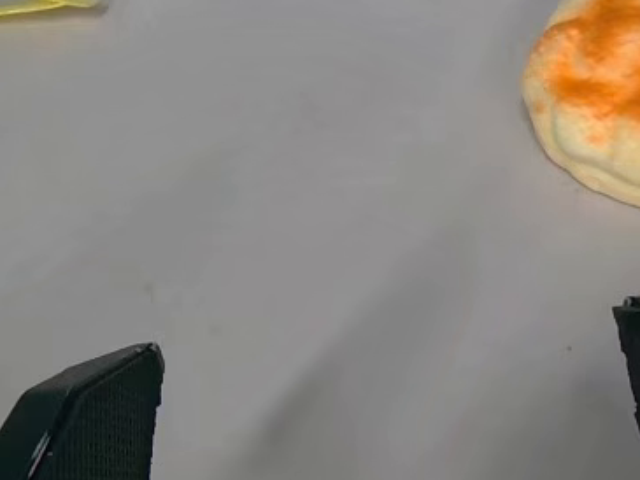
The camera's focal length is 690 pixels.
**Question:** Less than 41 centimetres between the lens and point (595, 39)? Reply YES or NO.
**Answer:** YES

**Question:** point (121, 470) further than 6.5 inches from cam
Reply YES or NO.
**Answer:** NO

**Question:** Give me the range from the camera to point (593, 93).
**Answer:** That's 18.6 centimetres.

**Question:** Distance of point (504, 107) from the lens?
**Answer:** Looks like 21.7 centimetres.

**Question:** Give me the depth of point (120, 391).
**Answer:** It's 8.6 centimetres away.

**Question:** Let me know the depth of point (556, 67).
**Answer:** About 19.3 centimetres.

